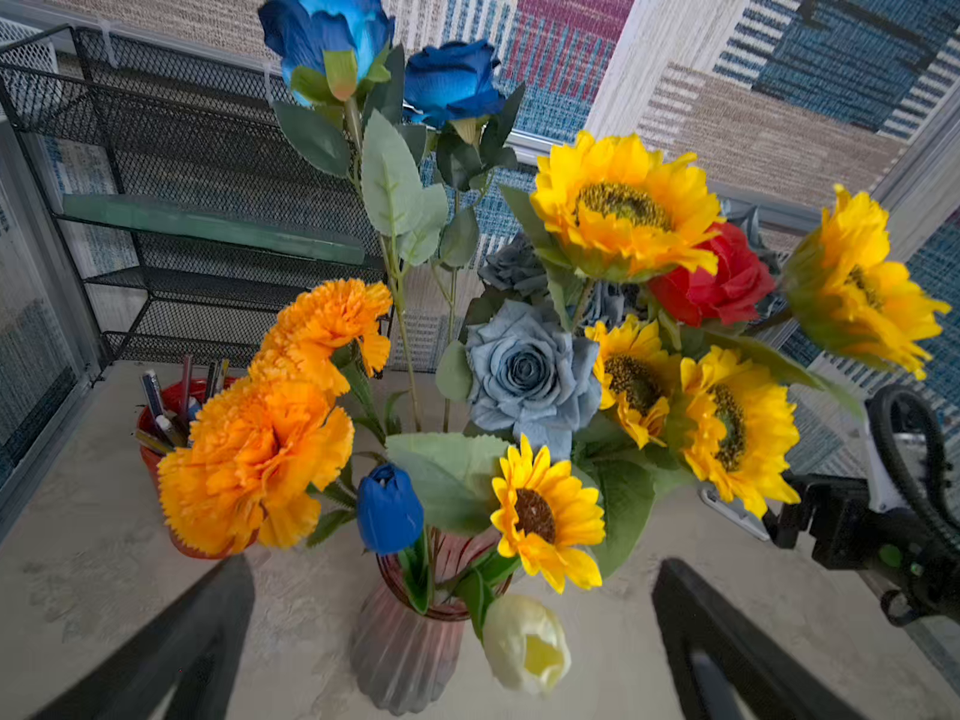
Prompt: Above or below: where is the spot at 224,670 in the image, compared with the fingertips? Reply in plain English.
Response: The spot at 224,670 appears below the fingertips in the image.

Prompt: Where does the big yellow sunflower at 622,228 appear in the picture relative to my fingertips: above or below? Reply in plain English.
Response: The big yellow sunflower at 622,228 appears above the fingertips in the picture.

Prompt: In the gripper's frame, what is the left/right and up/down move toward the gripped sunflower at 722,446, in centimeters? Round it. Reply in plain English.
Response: Aligning the claw with the gripped sunflower at 722,446 in the gripper frame takes 15 cm to the right and 6 cm down.

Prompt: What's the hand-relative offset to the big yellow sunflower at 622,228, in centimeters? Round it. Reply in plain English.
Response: Shift 7 cm to the right, 5 cm up and 11 cm forward.

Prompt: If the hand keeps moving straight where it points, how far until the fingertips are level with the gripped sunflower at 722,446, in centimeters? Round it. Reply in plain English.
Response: Around 12 cm to go.

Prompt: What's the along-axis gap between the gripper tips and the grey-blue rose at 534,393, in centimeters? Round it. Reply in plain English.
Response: 14 cm in the pointing direction.

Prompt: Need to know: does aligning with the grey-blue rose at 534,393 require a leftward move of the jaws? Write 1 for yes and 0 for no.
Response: 0

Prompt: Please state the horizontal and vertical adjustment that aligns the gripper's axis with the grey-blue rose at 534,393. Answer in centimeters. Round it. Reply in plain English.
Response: To center the grey-blue rose at 534,393 on the tool axis, the gripper moves 4 cm to the right and 4 cm down.

